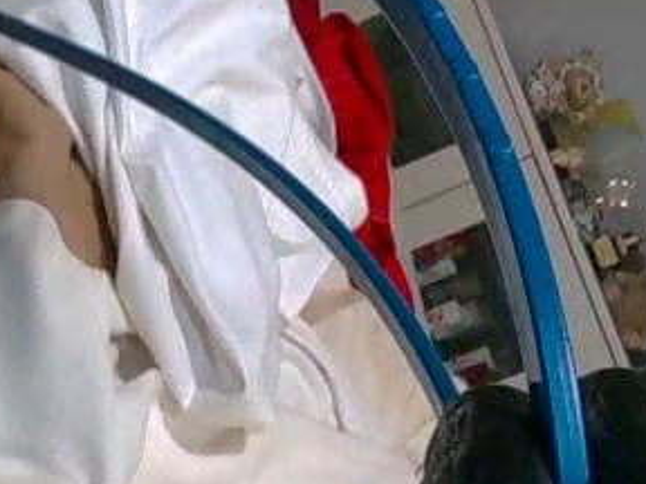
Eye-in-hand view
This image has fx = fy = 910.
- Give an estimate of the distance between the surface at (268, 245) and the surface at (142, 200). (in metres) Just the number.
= 0.064
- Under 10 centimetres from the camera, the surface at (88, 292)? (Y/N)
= N.
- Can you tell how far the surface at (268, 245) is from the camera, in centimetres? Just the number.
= 37.5
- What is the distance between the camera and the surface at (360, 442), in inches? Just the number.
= 18.2
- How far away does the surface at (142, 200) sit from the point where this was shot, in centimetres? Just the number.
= 32.6
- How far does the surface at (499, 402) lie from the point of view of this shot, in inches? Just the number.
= 3.1
